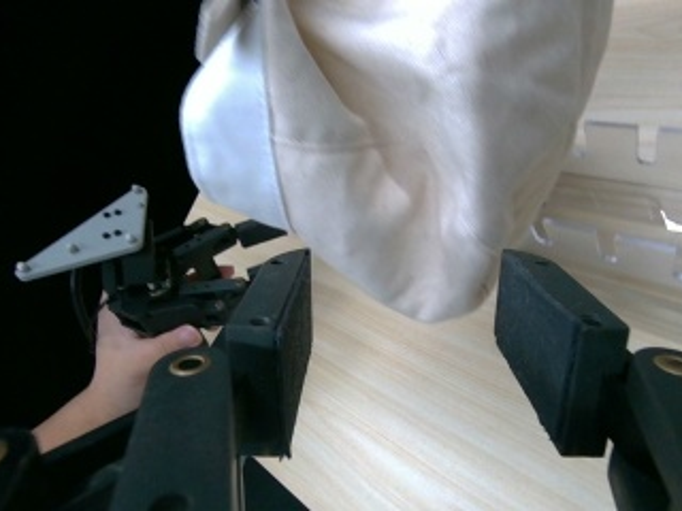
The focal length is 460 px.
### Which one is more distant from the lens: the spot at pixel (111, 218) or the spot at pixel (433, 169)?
spot at pixel (111, 218)

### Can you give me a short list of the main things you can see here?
Pale fabric item, two black grippers, a hand, wooden surface, clear plastic piece

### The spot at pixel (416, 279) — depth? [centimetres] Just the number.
18.0

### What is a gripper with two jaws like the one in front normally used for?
Grasping and holding objects

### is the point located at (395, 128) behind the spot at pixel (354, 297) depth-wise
No.

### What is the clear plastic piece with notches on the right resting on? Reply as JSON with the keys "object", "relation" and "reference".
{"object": "clear notched plastic piece", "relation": "on", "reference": "light wooden surface"}

